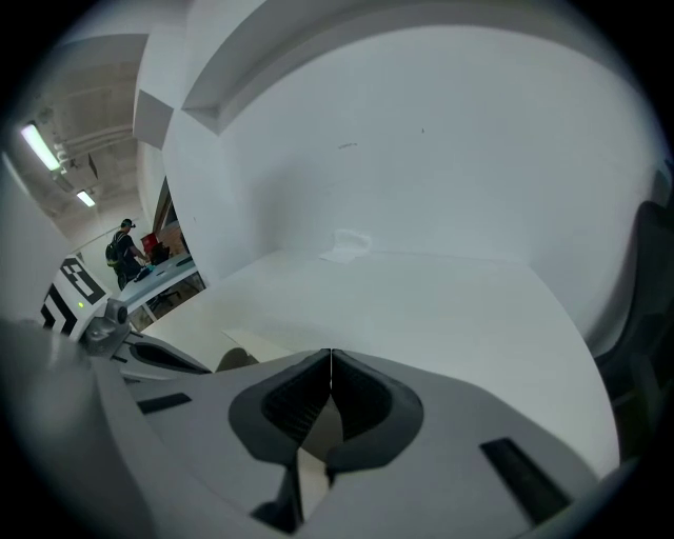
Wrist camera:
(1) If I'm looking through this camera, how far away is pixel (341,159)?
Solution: I'd estimate 0.351 metres.
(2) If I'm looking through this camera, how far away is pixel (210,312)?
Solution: I'd estimate 0.295 metres.
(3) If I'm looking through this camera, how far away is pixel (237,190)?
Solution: I'd estimate 0.579 metres.
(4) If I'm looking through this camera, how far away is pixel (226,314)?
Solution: I'd estimate 0.282 metres.
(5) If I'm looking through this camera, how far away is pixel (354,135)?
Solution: I'd estimate 0.309 metres.
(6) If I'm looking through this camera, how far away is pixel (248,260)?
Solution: I'd estimate 0.735 metres.
